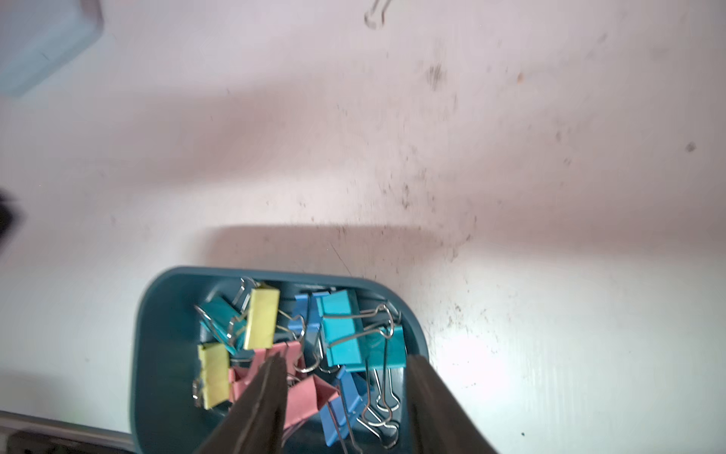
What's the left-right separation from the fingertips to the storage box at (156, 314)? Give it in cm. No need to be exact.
19 cm left, more or less.

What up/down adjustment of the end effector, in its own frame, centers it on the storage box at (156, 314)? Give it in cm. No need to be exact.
Go 9 cm down.

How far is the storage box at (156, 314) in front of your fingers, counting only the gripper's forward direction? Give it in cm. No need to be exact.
Roughly 12 cm ahead of the tips.

